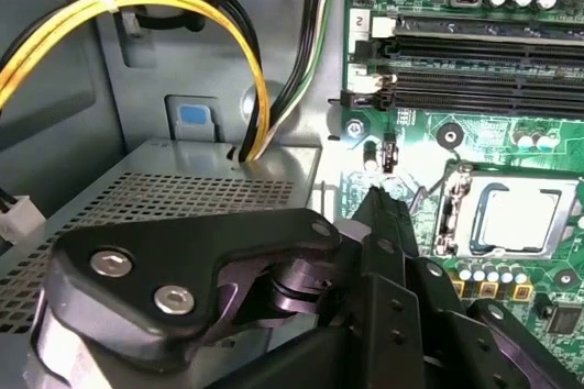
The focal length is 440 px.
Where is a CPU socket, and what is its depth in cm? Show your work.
Location: (495, 214)
Endpoints: (441, 212), (566, 220)
Span in pixels = √((566 − 441)² + (220 − 212)²) = 125 px
Actual span ≈ 6.1 cm
Distance = focal length × actual span ÷ span in pixels = 440 × 6.1 ÷ 125 = 21.5 cm
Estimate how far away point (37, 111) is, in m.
0.16
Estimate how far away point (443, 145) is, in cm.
20.0
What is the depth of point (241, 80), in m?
0.20
